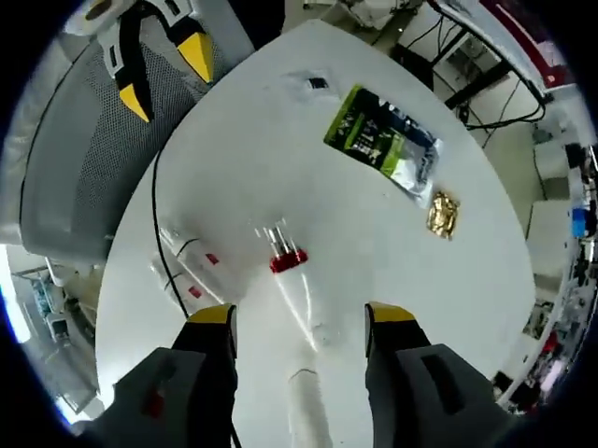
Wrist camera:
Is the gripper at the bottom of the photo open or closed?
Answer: It is open.
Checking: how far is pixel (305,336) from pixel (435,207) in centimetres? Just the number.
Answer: 24.7
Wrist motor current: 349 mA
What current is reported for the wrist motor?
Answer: The reported wrist motor current is 349 mA.
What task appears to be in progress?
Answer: The robot appears to be preparing to pick up an item from the table.
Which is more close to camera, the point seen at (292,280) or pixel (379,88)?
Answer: point seen at (292,280)
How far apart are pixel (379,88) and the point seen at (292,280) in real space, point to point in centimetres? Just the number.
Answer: 28.5
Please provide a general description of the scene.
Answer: A wrist-mounted camera looks down on a white table holding several small items, including a shiny green and black packet, a crumpled gold object and a pale tapered object with a red band. Black gripper fingers with yellow tips reach in from the bottom edge. Another set of yellow-tipped fingers is visible at the upper left, and the surrounding room appears cluttered.
